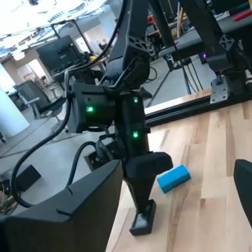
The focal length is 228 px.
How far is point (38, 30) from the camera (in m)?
4.902
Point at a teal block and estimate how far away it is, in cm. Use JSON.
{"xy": [173, 178], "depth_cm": 44.0}
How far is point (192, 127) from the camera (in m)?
0.611
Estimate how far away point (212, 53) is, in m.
0.563
